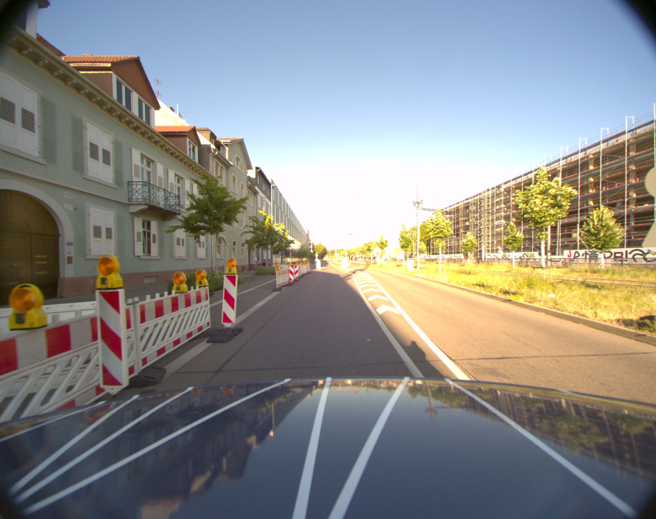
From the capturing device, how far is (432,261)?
5510cm

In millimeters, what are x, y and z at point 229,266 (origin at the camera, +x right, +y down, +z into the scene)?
(-10066, 489, 23144)

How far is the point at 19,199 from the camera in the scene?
7541 millimetres

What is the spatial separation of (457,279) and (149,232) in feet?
59.6

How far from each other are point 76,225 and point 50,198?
3.90 feet

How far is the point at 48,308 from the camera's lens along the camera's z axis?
756 centimetres

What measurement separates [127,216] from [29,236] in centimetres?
395

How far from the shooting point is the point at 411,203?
26.2 m

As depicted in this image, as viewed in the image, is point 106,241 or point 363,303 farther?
point 106,241

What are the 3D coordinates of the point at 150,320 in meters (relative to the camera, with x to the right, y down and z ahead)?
(-2.62, 0.85, 3.38)

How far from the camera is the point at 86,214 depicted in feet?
31.1

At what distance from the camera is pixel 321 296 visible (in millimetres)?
10320

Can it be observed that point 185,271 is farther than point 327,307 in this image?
Yes

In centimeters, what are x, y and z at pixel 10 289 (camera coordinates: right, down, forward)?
(-1012, 87, 732)

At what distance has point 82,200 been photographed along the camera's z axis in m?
9.33

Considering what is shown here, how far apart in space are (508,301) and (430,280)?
24.3ft

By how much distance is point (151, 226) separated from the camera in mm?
12999

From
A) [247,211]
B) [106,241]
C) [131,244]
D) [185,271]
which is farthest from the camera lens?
[247,211]

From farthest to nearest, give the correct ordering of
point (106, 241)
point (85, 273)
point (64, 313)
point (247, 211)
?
point (247, 211) → point (106, 241) → point (85, 273) → point (64, 313)

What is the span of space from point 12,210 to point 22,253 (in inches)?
53.8

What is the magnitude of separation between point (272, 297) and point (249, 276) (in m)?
13.3

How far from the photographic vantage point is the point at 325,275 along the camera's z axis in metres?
24.0
